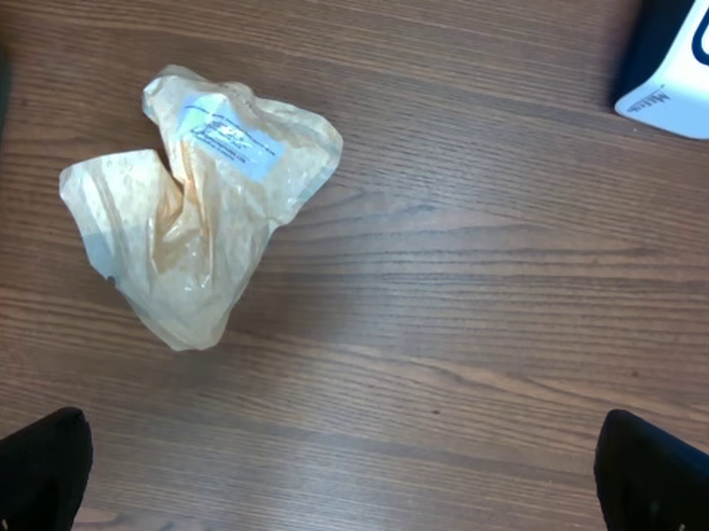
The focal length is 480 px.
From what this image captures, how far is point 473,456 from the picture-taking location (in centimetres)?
39.3

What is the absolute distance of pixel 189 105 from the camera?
30.1cm

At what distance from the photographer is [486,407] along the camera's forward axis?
15.41 inches

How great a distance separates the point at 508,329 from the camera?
15.30 inches

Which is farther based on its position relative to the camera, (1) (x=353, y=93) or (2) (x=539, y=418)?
(2) (x=539, y=418)

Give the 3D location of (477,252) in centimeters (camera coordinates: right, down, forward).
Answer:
(9.7, -1.0, 38.2)

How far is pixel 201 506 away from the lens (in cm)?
37.7

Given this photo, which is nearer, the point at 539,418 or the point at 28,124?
the point at 28,124

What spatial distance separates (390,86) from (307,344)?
0.21 metres

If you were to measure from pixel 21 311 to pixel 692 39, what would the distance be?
0.51m

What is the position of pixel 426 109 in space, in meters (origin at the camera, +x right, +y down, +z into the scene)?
(0.055, -0.120, 0.371)

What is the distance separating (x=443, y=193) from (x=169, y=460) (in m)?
0.30

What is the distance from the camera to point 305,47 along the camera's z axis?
0.36 m

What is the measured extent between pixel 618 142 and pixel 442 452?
28.6 cm

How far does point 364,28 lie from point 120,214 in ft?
0.73

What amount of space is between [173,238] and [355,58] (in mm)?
192

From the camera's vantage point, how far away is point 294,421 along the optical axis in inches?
14.89

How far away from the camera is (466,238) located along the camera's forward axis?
38.0 centimetres

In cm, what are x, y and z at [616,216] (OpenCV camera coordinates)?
(21.0, -4.0, 39.0)

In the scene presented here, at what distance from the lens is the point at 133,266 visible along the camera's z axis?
29.4cm
